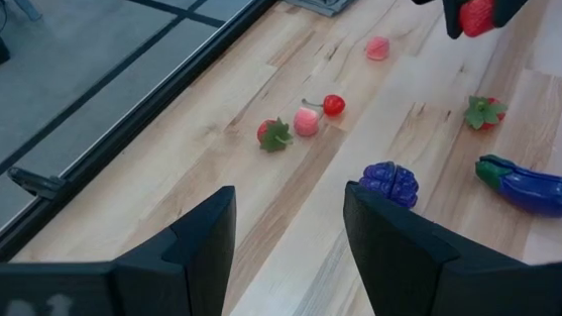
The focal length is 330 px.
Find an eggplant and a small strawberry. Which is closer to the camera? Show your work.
Eggplant: at (542, 193), depth: about 26.1 cm
Small strawberry: at (486, 111), depth: about 31.7 cm
Comparison: 26.1 < 31.7
Closer to the camera: eggplant
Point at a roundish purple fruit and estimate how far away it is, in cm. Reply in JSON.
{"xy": [387, 179], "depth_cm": 27.4}
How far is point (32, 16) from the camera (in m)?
2.567
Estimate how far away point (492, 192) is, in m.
0.296
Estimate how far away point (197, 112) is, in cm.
42.0
